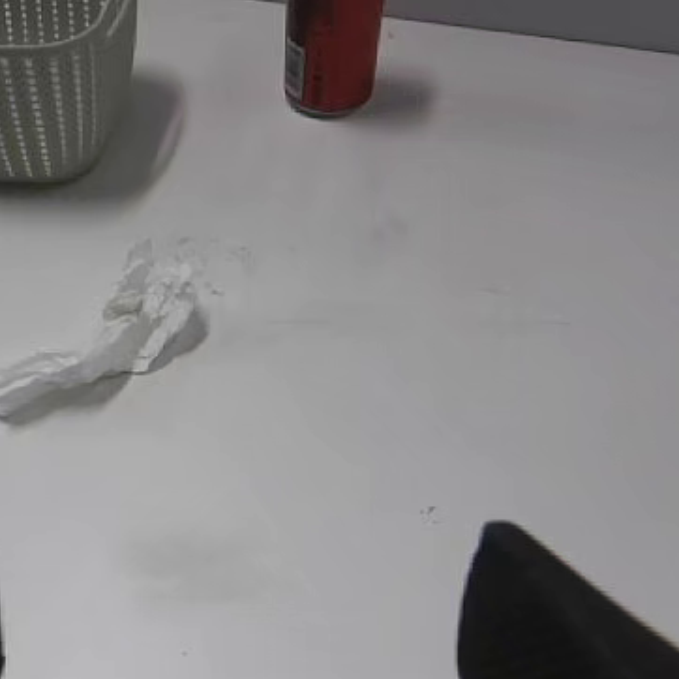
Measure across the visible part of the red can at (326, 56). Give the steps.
Physical size ≈ 5.3 cm
Edge pixels: (286, 56), (376, 56)
Size in pixels = 376 - 286 = 90 px
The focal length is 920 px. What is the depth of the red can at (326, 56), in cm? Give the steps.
Depth = focal length · physical size / size in pixels = 920 · 5.3 / 90 = 54.2 cm
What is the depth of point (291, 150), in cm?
54.9
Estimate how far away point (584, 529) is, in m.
0.380
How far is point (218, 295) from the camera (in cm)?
46.9
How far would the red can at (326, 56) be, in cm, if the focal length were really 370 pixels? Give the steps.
Depth = focal length · physical size / size in pixels = 370 · 5.3 / 90 = 21.8 cm
